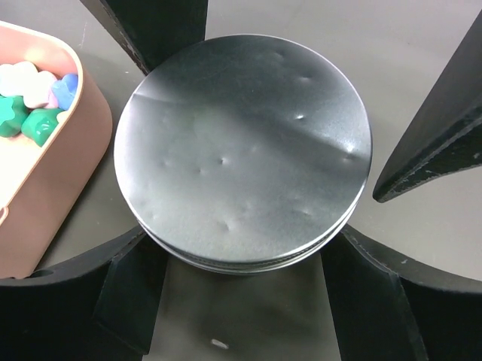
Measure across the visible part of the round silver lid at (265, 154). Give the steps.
True span ≈ 7.7 cm
Edge pixels: (114, 154), (370, 154)
Span in the image = 370 - 114 = 256 px
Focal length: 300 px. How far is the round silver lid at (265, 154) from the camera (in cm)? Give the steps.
Depth = focal length × true span / span in the image = 300 × 7.7 / 256 = 9.0 cm
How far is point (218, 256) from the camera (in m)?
0.078
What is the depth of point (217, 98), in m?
0.094
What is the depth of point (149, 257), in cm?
10.8
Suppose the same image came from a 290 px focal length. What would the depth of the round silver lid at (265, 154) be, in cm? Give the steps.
Depth = focal length × true span / span in the image = 290 × 7.7 / 256 = 8.7 cm
